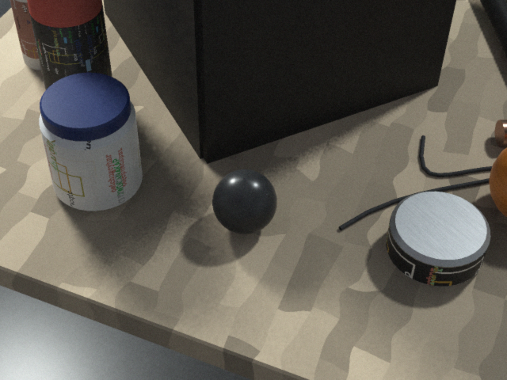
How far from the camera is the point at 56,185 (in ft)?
2.541

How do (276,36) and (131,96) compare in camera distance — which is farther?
(131,96)

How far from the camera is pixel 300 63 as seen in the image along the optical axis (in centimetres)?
79.6

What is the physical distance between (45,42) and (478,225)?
0.421 meters

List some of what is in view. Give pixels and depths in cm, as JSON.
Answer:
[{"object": "can", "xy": [437, 238], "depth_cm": 72.3}]

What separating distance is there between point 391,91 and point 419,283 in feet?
0.771

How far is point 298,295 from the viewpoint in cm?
72.4

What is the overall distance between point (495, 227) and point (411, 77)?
7.51 inches

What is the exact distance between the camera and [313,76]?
2.675 feet

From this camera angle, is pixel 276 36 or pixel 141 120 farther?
pixel 141 120

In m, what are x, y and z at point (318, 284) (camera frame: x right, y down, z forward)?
(0.055, 0.080, 0.732)

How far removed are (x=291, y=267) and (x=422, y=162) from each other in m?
0.181

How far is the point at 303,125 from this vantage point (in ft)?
2.811

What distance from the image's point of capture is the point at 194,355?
71.0 centimetres

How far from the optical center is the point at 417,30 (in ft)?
2.756

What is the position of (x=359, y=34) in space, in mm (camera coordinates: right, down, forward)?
(98, -145, 806)

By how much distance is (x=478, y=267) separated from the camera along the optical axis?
0.731 metres

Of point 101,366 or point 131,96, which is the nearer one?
point 131,96
